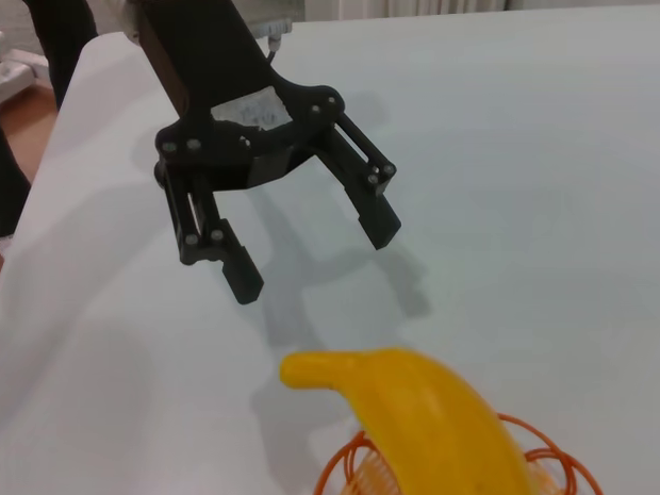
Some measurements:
From the look of it, the spot at pixel (397,164) is 18.0 inches from the camera.
Between the spot at pixel (65,353) and the spot at pixel (320,236), the lens is nearest to the spot at pixel (65,353).
The distance from the camera to the spot at pixel (414,62) is 21.6 inches.
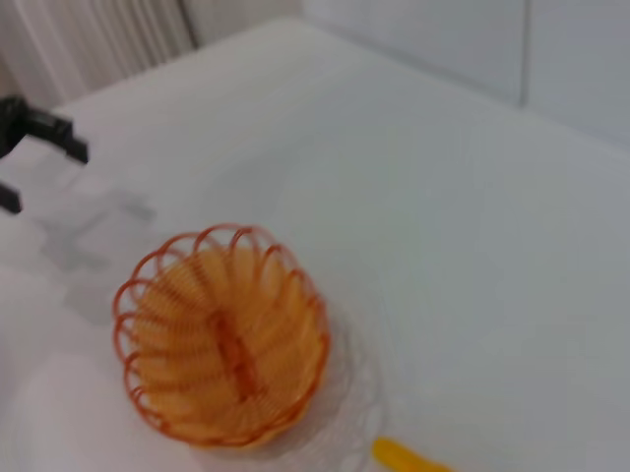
From the look of it, the spot at pixel (50,62) is 56.6 inches from the camera.
Between the spot at pixel (292,96) and the spot at pixel (271,173), the lens is nearest to the spot at pixel (271,173).
The distance from the camera to the spot at pixel (25,286) is 19.4 inches.
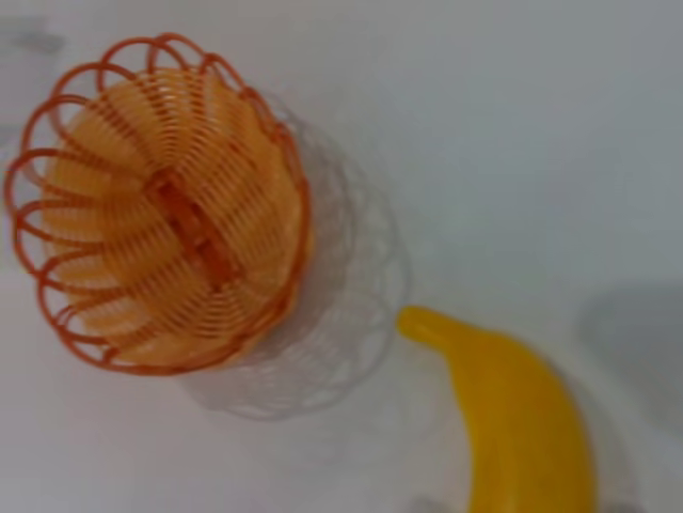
From the look of it, the spot at pixel (467,393) is 8.7 inches from the camera.
The distance from the camera to the spot at pixel (545,432) is 8.1 inches.
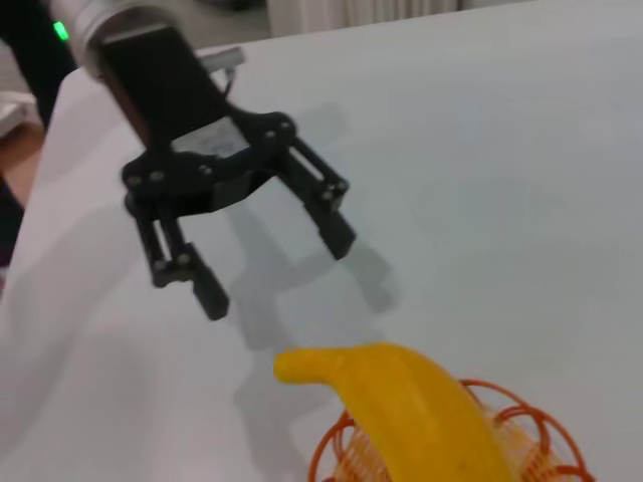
From the look of it, the spot at pixel (627,293) is 14.4 inches from the camera.
The distance from the camera to the spot at pixel (164,149) is 10.5 inches.
